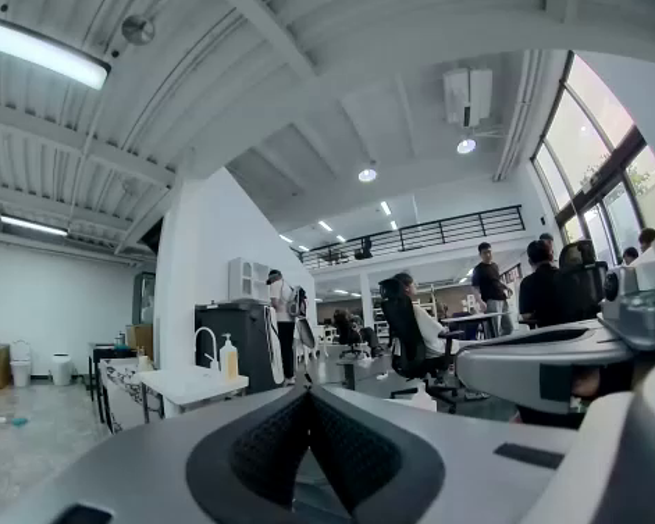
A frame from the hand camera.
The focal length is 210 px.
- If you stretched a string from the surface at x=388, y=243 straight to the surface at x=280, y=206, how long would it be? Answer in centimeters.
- 452.2 centimeters.
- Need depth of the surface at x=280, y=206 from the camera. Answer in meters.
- 8.418 meters.
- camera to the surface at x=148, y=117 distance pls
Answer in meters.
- 1.272 meters.
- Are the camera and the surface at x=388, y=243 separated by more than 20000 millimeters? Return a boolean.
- False
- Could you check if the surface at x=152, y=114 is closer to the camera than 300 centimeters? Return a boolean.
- True
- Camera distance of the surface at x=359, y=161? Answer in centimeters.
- 691.9 centimeters.
